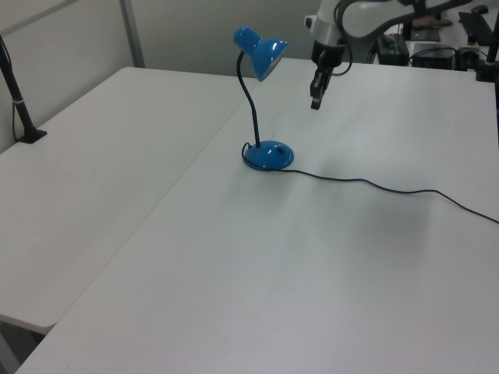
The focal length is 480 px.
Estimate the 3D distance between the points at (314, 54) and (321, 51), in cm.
2.5
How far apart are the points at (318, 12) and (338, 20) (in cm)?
12.0
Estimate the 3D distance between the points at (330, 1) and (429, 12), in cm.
22.6
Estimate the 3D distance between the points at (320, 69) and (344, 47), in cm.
7.4
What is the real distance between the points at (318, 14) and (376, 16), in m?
0.189
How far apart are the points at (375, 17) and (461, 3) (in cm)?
14.8
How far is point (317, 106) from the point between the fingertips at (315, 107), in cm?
1.8
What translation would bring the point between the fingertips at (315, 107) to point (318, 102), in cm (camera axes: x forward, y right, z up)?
-2.6, 0.4, 0.9
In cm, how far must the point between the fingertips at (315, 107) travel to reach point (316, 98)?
3.7
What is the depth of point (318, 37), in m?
1.066
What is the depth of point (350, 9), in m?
0.909
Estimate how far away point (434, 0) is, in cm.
84.6
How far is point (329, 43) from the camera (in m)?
1.059
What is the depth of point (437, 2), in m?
0.847
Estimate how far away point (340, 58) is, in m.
1.099
